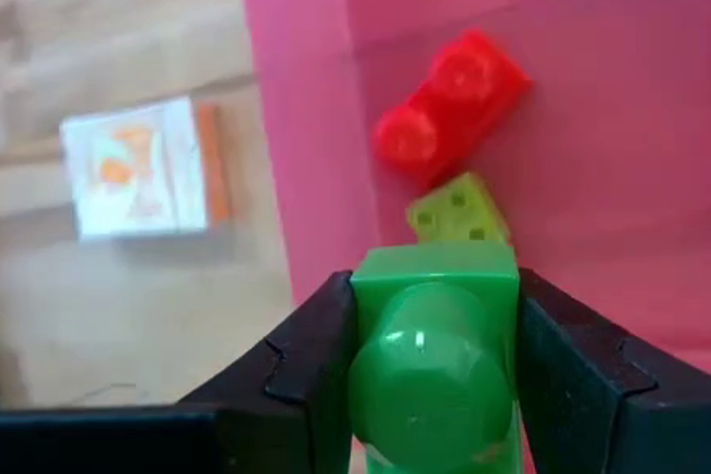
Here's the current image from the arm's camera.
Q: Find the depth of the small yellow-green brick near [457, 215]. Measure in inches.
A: 8.4in
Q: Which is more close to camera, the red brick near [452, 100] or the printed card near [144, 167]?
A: The red brick
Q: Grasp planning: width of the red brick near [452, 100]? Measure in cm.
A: 3.6cm
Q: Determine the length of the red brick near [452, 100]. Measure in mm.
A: 61mm
